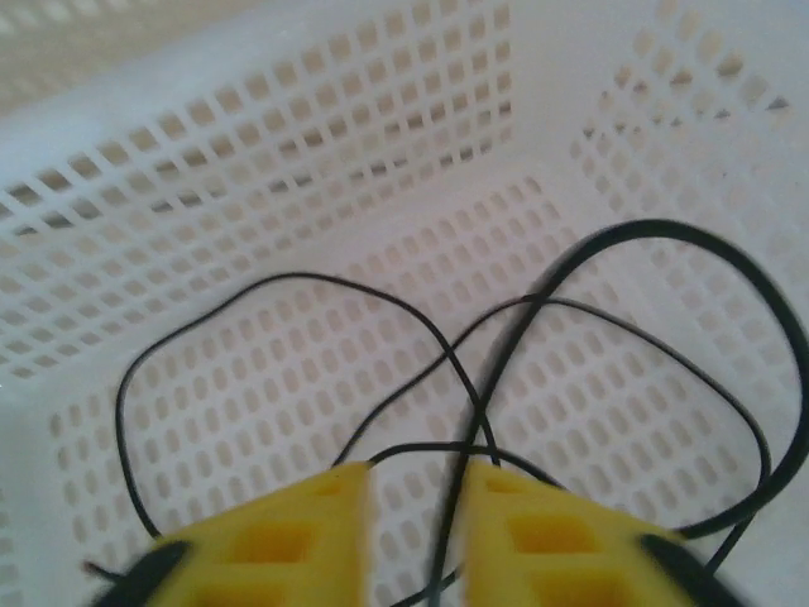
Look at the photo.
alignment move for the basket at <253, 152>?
2.3 inches left, 1.7 inches up.
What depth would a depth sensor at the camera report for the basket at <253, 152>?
7.3 inches.
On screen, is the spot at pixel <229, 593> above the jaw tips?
No.
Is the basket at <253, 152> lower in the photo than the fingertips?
No.
